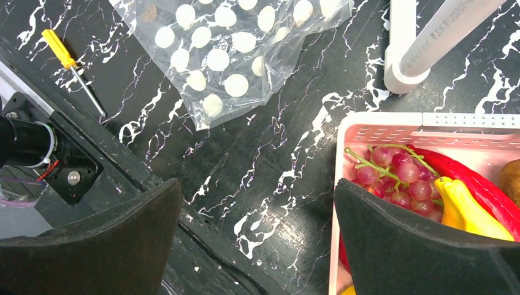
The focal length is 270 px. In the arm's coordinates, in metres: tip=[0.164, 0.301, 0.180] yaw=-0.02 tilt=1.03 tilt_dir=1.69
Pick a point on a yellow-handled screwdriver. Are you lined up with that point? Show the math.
Yellow-handled screwdriver: pixel (54, 43)
Going straight down, the gripper lands at: (289, 185)
Error right in the image ≈ -0.331 m
Error up in the image ≈ 0.205 m
Image right, in the arm's axes = (cos(yaw), sin(yaw)) = (cos(-0.02), sin(-0.02)) = (1.000, -0.020)
Image up, in the arm's axes = (-sin(yaw), cos(yaw)) = (0.020, 1.000)
Move = error right * image right + error up * image up = -0.331 * (1.000, -0.020) + 0.205 * (0.020, 1.000) = (-0.327, 0.212) m
Target = tip + move = (0.164, 0.301) + (-0.327, 0.212) = (-0.163, 0.513) m
Length of the move = sqrt((-0.327)^2 + 0.212^2) = 0.390 m
Lined up (within 0.02 m)? 0.390 >= 0.02, so no
